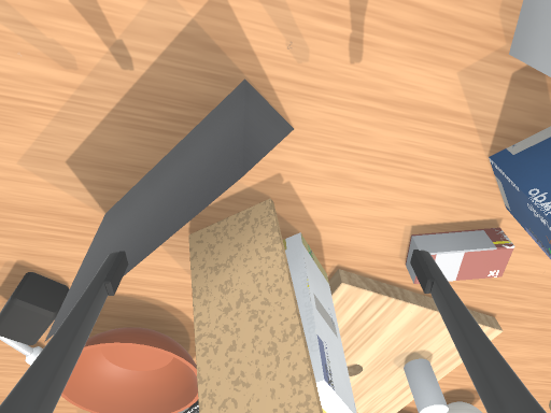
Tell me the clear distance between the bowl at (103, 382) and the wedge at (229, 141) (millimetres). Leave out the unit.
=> 64
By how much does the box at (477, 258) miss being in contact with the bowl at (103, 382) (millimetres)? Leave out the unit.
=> 158
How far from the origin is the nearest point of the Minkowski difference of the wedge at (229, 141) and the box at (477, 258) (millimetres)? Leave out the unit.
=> 106
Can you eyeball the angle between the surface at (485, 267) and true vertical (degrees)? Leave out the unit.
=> 90
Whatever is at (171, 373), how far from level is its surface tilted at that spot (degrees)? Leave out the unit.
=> 40
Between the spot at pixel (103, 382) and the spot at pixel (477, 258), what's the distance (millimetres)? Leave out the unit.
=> 286
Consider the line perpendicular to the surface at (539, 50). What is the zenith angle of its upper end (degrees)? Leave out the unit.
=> 90
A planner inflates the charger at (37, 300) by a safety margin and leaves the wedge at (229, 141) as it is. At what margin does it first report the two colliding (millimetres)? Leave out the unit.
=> 67
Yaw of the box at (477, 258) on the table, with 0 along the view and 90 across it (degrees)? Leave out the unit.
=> 89
